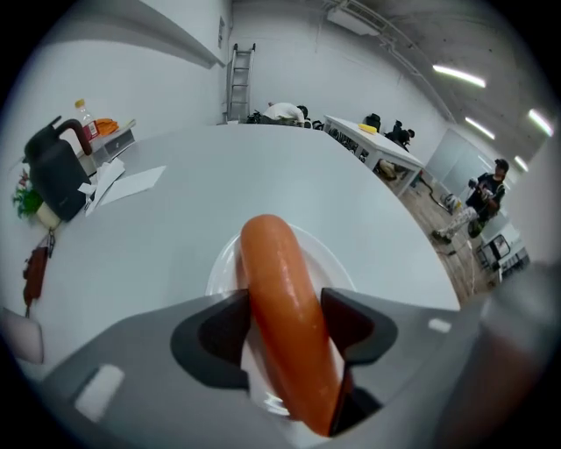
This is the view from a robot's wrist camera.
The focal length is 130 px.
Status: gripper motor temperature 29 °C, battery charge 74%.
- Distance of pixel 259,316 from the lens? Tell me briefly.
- From the lens, pixel 259,316 is about 8.9 centimetres away.
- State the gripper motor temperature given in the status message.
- The gripper motor temperature is 29 °C.
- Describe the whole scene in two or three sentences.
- A wide-angle view shows a gripper with dark fingertips at an orange, sausage-shaped object over a white plate on a pale table. A dark jug, some papers and a bottle are off to the left. Behind the table is a white-walled room with a ladder, another table with items on it, and a person in dark clothing on the right.
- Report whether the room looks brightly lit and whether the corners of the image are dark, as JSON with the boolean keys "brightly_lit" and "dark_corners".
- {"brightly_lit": true, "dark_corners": true}
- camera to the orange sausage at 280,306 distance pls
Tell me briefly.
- The depth of the orange sausage at 280,306 is 8.5 centimetres.
